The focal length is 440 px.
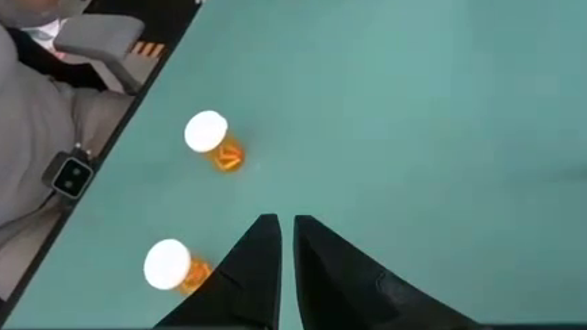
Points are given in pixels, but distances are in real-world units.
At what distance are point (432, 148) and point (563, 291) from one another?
158mm

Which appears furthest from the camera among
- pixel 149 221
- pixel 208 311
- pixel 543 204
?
pixel 149 221

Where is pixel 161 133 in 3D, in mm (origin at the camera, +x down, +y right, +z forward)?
(-41, -169, 552)

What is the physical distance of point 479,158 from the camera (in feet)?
1.37

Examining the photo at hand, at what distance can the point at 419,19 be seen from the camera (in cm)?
50.8

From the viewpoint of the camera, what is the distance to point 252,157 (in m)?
0.49

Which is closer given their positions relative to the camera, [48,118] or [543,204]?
[543,204]

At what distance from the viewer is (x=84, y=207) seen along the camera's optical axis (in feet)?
1.75

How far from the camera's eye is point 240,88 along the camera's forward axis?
545 millimetres

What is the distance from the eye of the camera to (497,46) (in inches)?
18.25

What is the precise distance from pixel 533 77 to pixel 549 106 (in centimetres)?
3.5

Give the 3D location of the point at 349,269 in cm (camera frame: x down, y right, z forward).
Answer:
(1.8, 0.9, 7.7)

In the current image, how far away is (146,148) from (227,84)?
0.430 feet

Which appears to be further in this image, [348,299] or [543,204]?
[543,204]

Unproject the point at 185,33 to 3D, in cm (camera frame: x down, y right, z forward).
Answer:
(-19.1, -15.7, 62.7)

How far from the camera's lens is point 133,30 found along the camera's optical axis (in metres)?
0.99

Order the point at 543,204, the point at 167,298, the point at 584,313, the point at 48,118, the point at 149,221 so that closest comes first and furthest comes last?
the point at 584,313 < the point at 543,204 < the point at 167,298 < the point at 149,221 < the point at 48,118

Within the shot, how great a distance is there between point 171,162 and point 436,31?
1.105 feet

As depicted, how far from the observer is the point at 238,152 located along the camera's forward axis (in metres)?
0.48

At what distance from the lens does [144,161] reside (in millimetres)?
539

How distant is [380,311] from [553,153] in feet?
1.31

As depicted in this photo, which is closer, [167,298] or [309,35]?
[167,298]

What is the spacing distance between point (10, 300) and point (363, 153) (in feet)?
1.49
